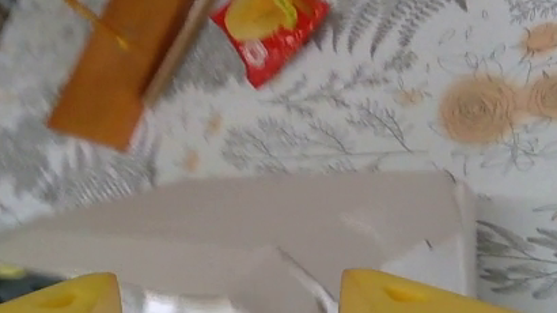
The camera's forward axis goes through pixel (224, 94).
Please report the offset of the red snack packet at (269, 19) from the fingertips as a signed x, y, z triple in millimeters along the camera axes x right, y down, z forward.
(36, -96, 337)
